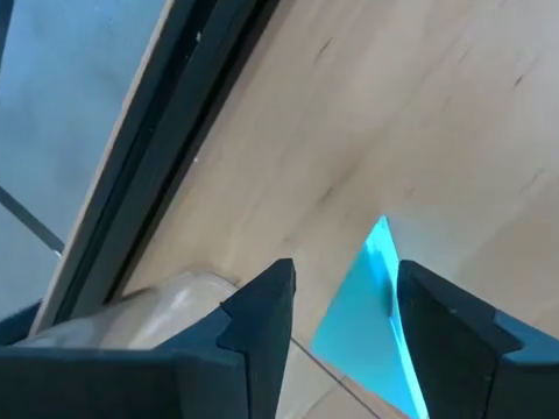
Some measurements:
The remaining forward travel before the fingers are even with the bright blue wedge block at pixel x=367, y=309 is 1.5 cm.
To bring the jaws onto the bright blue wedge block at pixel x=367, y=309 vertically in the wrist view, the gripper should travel 2.1 cm down.
